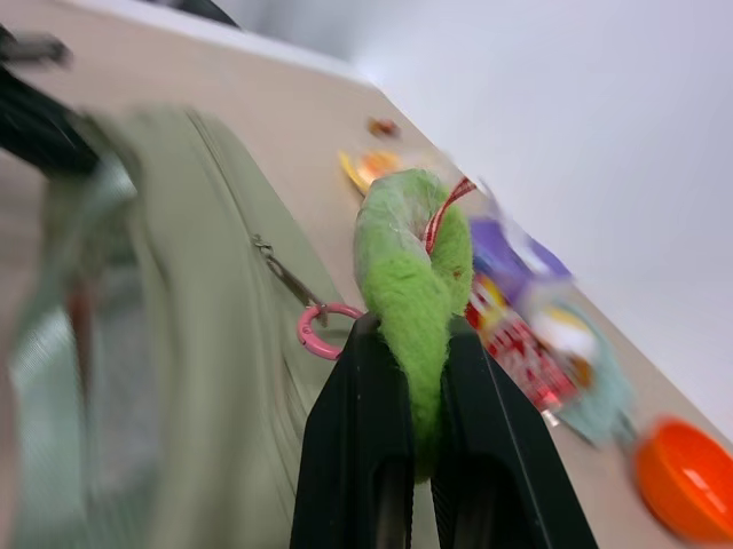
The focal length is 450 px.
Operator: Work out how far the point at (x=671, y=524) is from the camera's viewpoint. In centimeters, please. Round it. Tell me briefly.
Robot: 38 cm, roughly.
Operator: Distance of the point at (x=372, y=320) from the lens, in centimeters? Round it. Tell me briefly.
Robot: Maybe 8 cm.
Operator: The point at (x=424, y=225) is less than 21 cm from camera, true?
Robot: Yes
